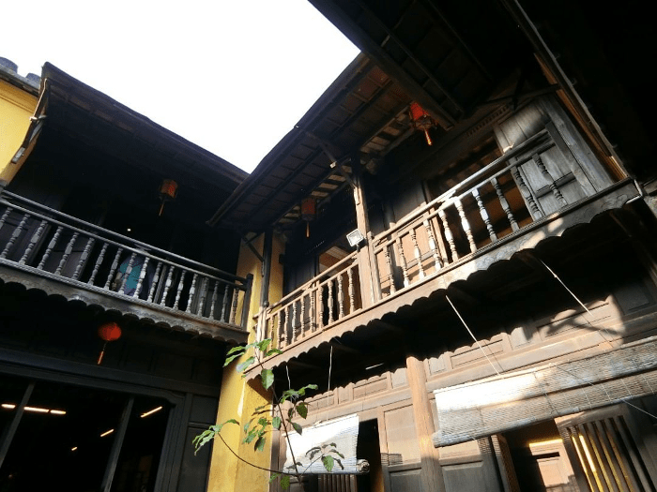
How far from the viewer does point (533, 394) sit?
10.5 ft

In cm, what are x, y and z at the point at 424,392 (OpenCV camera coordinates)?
(130, 197, 491)

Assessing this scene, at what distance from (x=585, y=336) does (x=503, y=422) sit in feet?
4.57

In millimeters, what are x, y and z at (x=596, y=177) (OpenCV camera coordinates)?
(2836, -725, 3857)

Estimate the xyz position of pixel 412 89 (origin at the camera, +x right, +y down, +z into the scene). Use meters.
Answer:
(1.10, -2.06, 4.79)

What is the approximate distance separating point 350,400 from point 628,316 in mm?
4005

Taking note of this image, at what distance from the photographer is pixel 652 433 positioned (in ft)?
10.2

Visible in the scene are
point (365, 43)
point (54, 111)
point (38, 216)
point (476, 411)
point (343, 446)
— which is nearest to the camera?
point (476, 411)

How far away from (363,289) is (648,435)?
11.2 feet

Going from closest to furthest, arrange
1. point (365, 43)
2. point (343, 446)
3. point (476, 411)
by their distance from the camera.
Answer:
point (476, 411)
point (365, 43)
point (343, 446)

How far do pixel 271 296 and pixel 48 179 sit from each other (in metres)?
5.29

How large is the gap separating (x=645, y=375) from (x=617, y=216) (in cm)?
150

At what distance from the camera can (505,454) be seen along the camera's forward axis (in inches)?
161

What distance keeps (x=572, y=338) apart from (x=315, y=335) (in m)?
3.46

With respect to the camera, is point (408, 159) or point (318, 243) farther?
point (318, 243)

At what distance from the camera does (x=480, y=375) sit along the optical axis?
4.47m

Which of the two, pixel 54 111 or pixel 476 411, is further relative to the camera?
pixel 54 111

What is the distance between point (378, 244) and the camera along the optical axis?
6270mm

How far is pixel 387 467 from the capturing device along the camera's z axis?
4.93 meters

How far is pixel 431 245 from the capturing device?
15.6ft

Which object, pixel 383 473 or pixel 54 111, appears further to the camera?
pixel 54 111

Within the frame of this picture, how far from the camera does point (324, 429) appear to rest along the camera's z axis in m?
5.51

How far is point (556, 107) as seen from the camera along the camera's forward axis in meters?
4.64
